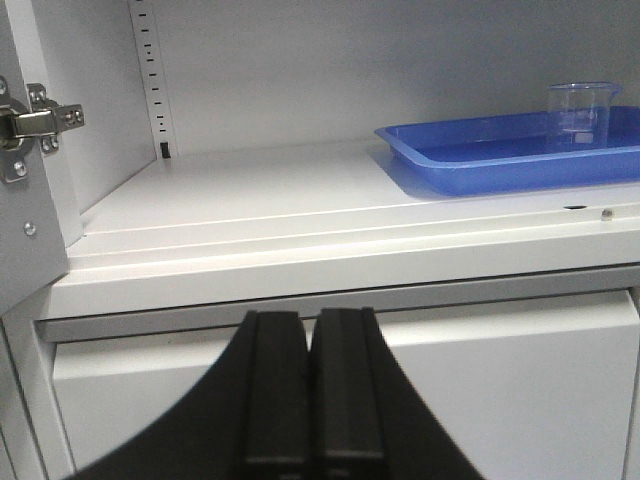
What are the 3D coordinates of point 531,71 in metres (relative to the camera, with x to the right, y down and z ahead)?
(0.329, -0.217, 0.739)

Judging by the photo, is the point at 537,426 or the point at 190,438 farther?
the point at 537,426

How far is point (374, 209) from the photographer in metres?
0.40

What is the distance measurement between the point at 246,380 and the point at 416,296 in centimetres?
26.6

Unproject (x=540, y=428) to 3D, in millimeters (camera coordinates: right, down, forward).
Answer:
(171, 157, 369)

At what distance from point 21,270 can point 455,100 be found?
2.068 ft

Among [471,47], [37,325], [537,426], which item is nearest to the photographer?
[37,325]

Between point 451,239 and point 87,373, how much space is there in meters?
0.27

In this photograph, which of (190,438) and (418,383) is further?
(418,383)

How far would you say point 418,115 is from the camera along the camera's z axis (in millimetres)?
745

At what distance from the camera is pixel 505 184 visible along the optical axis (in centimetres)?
40.7

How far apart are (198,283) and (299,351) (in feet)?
0.79

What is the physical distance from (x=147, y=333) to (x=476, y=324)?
0.23m

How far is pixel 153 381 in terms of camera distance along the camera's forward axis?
1.128 feet

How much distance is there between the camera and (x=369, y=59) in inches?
28.31

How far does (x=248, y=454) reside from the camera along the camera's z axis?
2.74 inches

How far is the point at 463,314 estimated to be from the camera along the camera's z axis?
0.35m

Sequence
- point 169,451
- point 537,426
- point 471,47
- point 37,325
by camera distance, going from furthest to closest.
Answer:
1. point 471,47
2. point 537,426
3. point 37,325
4. point 169,451

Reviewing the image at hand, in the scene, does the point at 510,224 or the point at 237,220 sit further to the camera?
the point at 237,220

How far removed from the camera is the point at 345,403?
81 mm

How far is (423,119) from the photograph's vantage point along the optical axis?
0.75m

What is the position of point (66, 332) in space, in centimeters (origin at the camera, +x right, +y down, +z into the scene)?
(-16.2, 7.7, 33.2)

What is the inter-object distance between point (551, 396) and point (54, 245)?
36.1 cm
